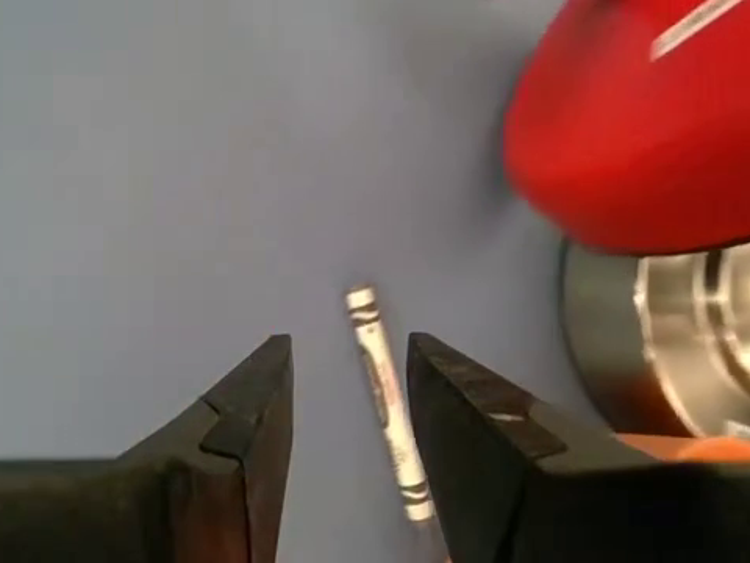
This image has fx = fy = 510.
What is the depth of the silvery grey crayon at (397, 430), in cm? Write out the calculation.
True size ≈ 8.4 cm
Edges: (357, 289), (424, 523)
Size in the image = sqrt((424 - 357)^2 + (523 - 289)^2) = 243 px
Depth = focal length * true size / size in the image = 510 * 8.4 / 243 = 17.6 cm
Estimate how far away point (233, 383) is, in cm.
8.0
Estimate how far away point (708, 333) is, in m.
0.17
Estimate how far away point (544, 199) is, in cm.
15.8
